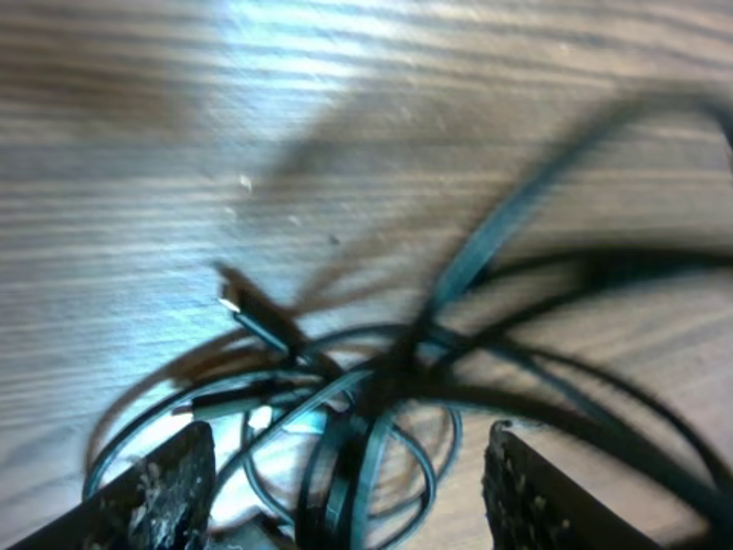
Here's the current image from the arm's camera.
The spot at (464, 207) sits 7.0 inches from the camera.
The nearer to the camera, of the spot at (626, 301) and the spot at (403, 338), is the spot at (403, 338).
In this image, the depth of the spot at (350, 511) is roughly 8.1 inches.
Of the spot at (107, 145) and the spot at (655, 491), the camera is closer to the spot at (107, 145).
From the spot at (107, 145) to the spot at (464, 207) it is 4.5 inches.
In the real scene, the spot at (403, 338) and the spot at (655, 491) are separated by 9.6 inches, point to point.
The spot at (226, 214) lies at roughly 5.9 inches from the camera.
